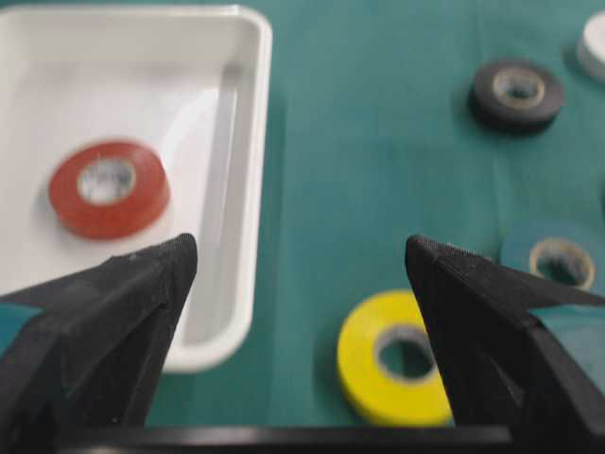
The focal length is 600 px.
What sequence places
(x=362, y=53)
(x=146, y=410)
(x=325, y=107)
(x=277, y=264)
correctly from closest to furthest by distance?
(x=146, y=410), (x=277, y=264), (x=325, y=107), (x=362, y=53)

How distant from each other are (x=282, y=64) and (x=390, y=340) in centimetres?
25.2

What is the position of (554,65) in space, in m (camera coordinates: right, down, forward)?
(0.211, -0.127, 0.484)

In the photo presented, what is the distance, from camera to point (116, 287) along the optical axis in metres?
0.114

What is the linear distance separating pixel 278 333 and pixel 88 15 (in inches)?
11.30

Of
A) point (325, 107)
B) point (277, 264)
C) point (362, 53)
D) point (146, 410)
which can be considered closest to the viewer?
point (146, 410)

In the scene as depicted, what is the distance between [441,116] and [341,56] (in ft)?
0.326

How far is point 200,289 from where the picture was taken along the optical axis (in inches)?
14.34

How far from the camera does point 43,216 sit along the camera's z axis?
0.395 meters

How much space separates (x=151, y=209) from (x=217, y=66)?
0.505 feet

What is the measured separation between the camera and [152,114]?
0.449 metres

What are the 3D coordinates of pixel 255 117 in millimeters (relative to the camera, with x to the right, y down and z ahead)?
(-25, -68, 393)

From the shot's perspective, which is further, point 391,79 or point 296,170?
point 391,79

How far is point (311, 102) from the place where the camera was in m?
0.459

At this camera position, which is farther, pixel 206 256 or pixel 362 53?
pixel 362 53

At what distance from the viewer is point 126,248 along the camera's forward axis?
1.250 ft

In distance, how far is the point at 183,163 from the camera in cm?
42.2

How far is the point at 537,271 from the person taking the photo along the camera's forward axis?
0.357 m

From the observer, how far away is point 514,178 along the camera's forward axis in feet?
1.367

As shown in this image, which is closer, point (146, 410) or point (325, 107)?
point (146, 410)

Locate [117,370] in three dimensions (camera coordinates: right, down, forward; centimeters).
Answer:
(-3.8, 3.2, 13.0)

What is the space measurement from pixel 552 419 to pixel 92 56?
465mm

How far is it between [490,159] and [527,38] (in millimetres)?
146
